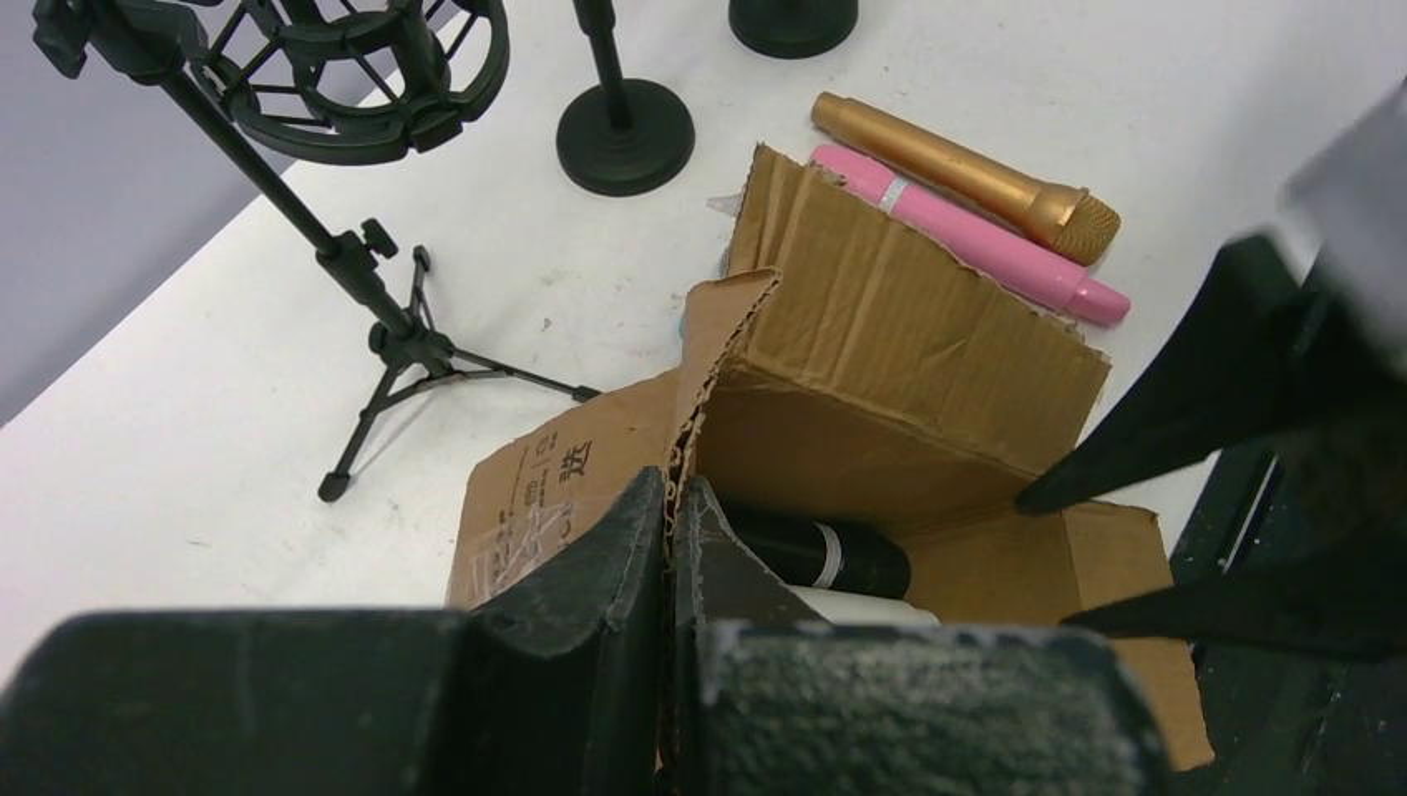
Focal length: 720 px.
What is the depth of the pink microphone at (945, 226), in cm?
48.4
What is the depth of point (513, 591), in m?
0.08
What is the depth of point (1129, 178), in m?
0.53
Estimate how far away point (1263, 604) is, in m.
0.17
